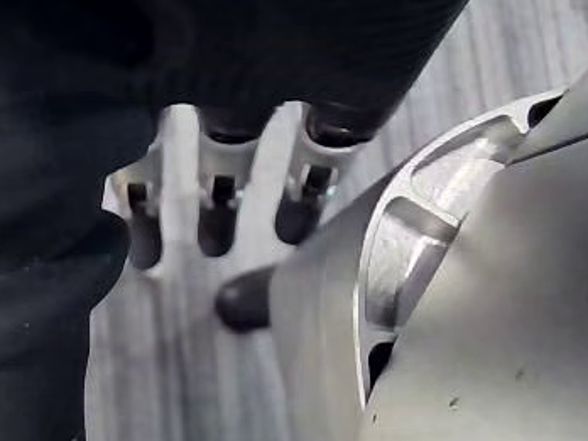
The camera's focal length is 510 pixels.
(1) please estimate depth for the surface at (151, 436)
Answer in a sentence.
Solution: It's 564 millimetres away.
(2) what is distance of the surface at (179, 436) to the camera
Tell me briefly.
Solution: About 560 millimetres.
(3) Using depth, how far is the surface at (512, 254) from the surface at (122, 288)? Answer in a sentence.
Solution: It comes to 572 millimetres.
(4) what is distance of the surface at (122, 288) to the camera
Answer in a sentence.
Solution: The surface at (122, 288) sits about 599 millimetres away.
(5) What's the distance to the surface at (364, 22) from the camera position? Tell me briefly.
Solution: About 82 millimetres from the camera.
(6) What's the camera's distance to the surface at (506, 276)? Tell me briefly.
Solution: About 84 millimetres from the camera.
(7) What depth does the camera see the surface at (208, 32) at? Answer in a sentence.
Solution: It's roughly 72 millimetres from the lens.
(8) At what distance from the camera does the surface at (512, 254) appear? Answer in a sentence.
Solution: The camera is 87 millimetres from the surface at (512, 254).
